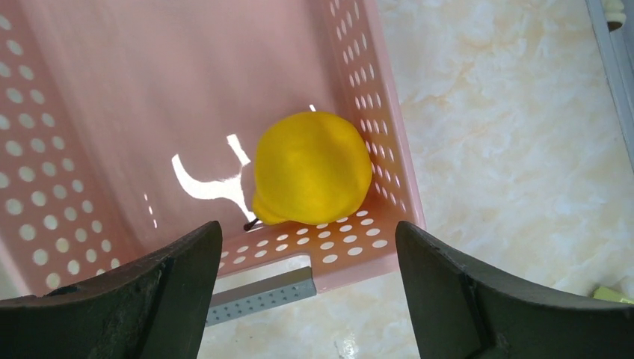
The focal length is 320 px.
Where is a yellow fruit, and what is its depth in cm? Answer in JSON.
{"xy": [313, 170], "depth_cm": 17.9}
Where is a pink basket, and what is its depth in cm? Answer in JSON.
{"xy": [150, 84], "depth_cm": 22.5}
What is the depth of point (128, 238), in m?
0.245
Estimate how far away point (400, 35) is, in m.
0.228
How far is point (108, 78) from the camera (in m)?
0.223
